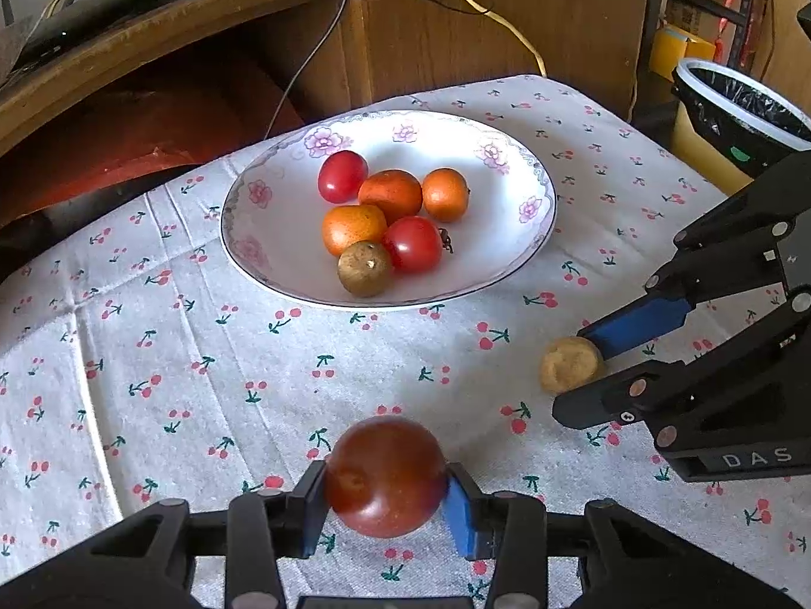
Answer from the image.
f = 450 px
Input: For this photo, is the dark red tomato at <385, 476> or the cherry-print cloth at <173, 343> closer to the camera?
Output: the dark red tomato
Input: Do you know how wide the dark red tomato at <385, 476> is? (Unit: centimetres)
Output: roughly 3.9cm
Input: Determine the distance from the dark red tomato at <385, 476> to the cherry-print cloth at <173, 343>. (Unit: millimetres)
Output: roughly 147mm
